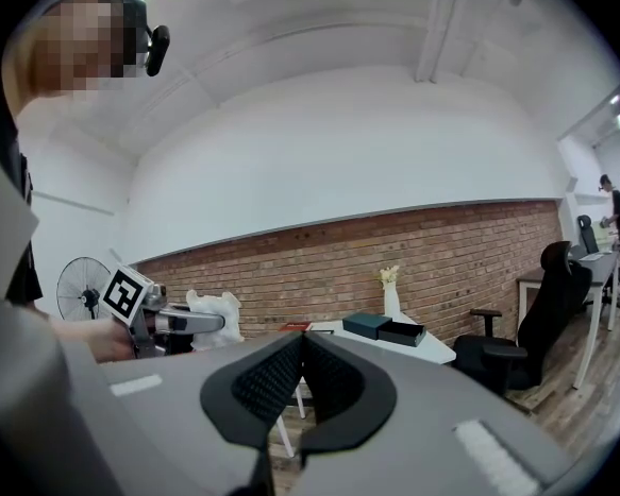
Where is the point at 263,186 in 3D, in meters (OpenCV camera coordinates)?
(-0.342, -0.457, 1.115)

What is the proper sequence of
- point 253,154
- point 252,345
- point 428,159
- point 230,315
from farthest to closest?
point 253,154 → point 428,159 → point 230,315 → point 252,345

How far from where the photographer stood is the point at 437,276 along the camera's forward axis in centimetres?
96.2

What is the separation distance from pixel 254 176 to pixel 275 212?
0.369m

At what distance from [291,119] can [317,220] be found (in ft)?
3.120

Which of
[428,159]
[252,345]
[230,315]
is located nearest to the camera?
[252,345]

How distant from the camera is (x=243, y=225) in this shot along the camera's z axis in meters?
1.108

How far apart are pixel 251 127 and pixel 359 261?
148.5 centimetres

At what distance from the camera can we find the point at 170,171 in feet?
4.538

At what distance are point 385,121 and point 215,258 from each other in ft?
5.995

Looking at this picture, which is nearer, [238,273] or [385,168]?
[385,168]

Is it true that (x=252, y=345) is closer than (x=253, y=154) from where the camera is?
Yes

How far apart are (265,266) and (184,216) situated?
931 millimetres

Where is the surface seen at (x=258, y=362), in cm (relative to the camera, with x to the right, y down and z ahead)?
(-2.3, 5.2, 6.1)

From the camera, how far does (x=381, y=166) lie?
98.4 centimetres

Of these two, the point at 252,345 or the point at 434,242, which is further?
the point at 434,242

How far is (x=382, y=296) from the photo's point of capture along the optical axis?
1019 mm

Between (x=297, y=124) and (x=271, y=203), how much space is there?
725mm

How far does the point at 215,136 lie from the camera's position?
1302 millimetres

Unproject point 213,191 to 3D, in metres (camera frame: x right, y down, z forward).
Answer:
(-0.821, -0.488, 1.203)

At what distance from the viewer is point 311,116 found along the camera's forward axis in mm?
1129

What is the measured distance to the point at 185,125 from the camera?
1468 millimetres

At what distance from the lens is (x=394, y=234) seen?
41.54 inches
